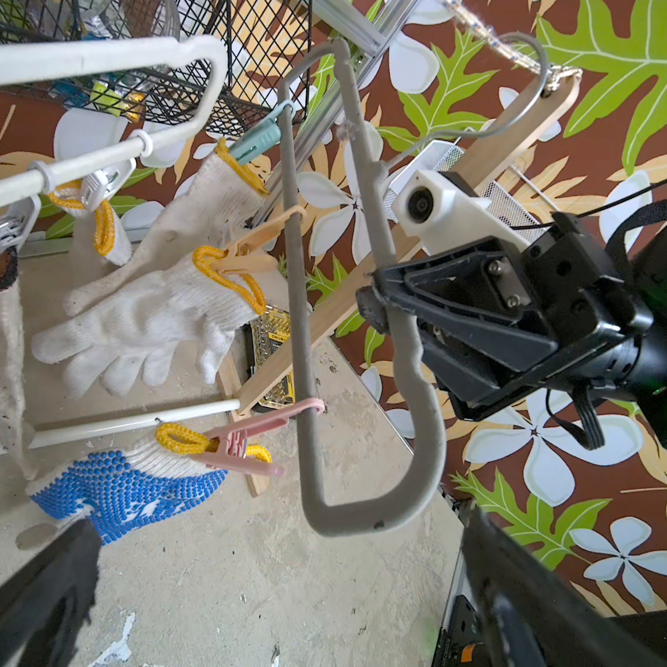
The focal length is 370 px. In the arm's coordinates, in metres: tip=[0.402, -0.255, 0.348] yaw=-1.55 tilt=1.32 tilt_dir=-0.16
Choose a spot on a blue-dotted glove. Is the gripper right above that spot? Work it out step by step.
Blue-dotted glove: pixel (128, 489)
Spot straight below the gripper: below the picture
Gap right in the picture ≈ -0.001 m
Gap up in the picture ≈ 0.079 m
Picture right, in the arm's axes = (cos(yaw), sin(yaw)) = (cos(-1.55), sin(-1.55)) = (0.021, -1.000)
Picture up, in the arm's axes = (-sin(yaw), cos(yaw)) = (1.000, 0.021)
Move = gap right * picture right + gap up * picture up = -0.001 * (0.021, -1.000) + 0.079 * (1.000, 0.021) = (0.079, 0.003) m
New position = tip + move = (0.402, -0.255) + (0.079, 0.003) = (0.481, -0.252) m
Length of the move = sqrt(0.079^2 + 0.003^2) = 0.079 m
Lined up (within 0.02 m)? 0.079 >= 0.02, so no
